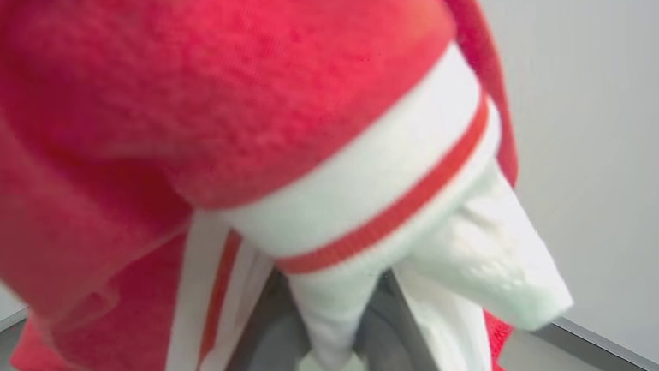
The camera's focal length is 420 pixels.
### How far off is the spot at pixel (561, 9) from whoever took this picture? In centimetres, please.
47.5cm

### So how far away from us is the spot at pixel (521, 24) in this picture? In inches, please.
19.8in

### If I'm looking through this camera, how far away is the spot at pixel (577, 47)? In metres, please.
0.478m

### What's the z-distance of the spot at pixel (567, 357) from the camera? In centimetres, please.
65.9cm

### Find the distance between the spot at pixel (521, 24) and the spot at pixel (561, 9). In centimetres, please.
4.3cm

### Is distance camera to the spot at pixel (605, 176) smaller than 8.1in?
Nope

